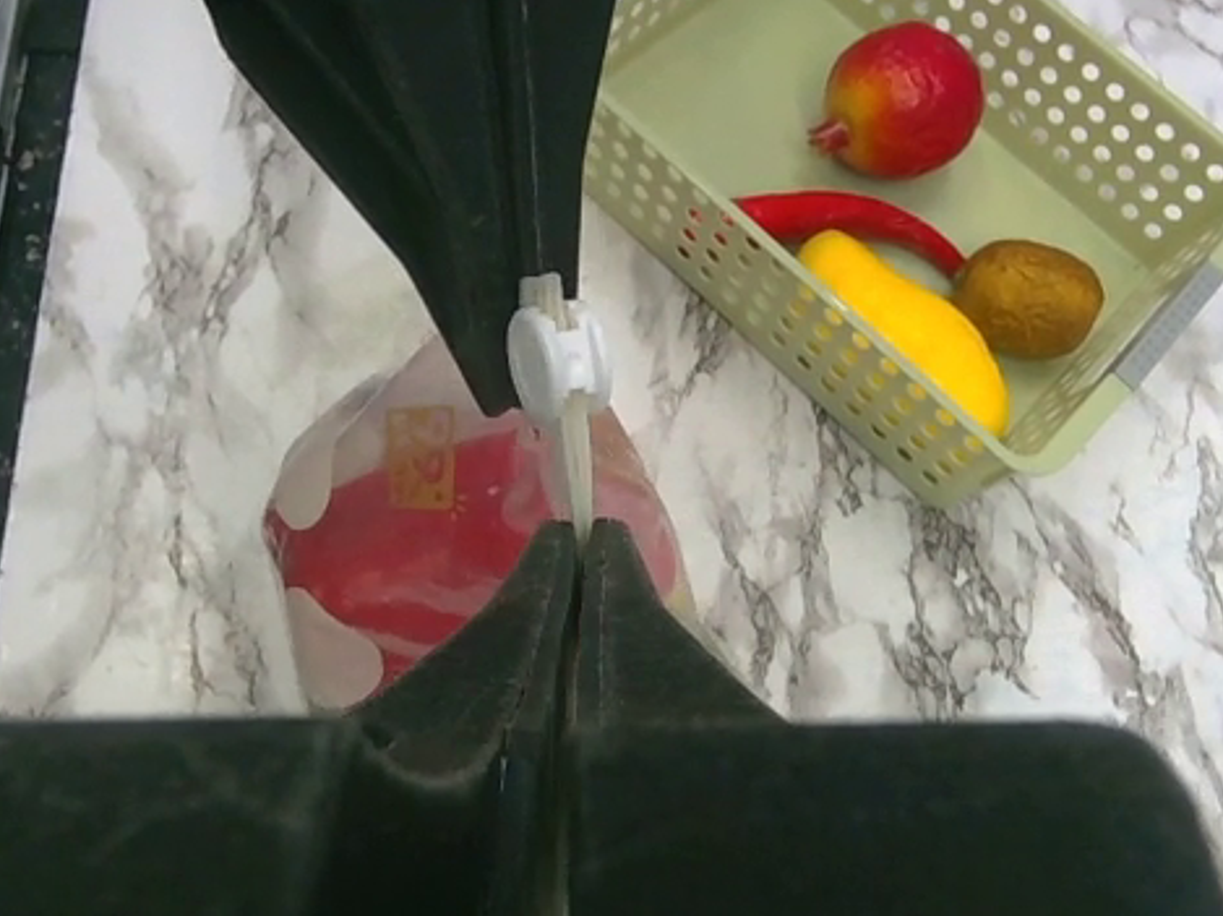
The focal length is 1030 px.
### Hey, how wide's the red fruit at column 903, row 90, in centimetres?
Close to 7.4 centimetres.

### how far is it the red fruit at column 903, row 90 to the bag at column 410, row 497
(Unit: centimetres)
Close to 34.8 centimetres.

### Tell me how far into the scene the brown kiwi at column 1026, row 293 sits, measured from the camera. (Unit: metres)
The camera is 0.460 metres from the brown kiwi at column 1026, row 293.

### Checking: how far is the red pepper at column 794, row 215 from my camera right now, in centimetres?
Its depth is about 47.6 centimetres.

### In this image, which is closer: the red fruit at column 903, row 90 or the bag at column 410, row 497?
The bag, by the look of it.

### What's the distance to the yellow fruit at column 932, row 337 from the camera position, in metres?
Around 0.427 metres.

